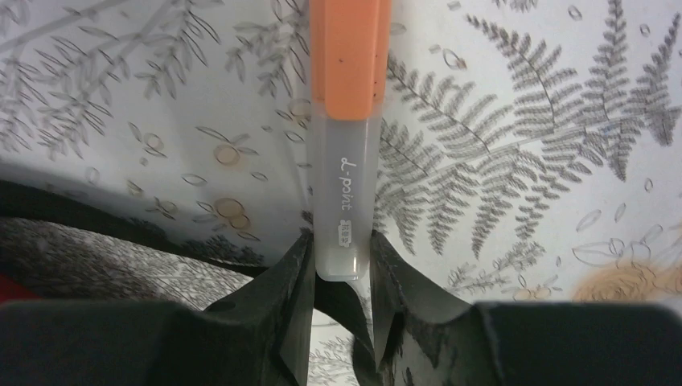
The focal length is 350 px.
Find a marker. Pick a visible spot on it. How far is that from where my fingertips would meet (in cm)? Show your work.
Where the fingertips would meet: at (342, 239), depth ≈ 14.9 cm
Marker: at (349, 22), depth ≈ 9.8 cm
Ahead = object depth - fingertip depth = 9.8 - 14.9 = -5.1 cm
Right of the fingertips ≈ 0.2 cm
Down from the fingertips ≈ -6.8 cm
Straight-line distance = sqrt(ahead^2 + right^2 + down^2) = sqrt((-5.1)^2 + 0.2^2 + (-6.8)^2) = 8.5 cm
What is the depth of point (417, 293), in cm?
8.1
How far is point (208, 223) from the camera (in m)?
0.147
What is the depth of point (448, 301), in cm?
7.7
